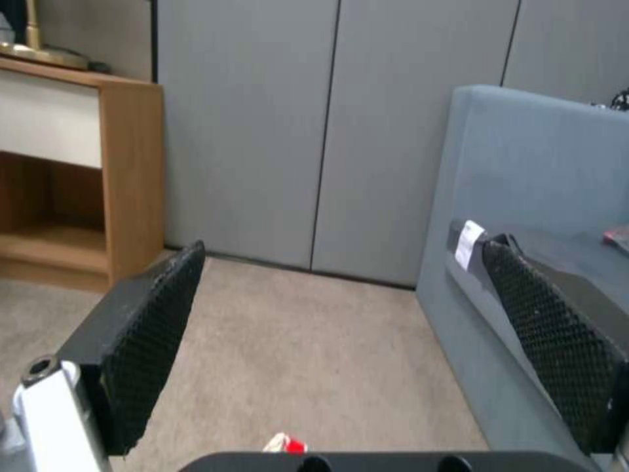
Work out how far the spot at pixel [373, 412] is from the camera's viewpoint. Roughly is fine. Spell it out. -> seventy-three centimetres
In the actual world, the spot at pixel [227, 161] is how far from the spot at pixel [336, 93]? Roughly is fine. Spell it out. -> forty-three centimetres
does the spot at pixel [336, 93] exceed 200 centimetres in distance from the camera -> no
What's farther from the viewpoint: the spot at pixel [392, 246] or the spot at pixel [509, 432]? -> the spot at pixel [392, 246]
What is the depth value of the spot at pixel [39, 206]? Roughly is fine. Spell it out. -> one hundred seven centimetres
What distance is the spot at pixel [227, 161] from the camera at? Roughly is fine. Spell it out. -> one hundred seventeen centimetres
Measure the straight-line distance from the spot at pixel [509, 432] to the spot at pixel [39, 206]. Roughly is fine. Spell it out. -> one hundred forty-four centimetres
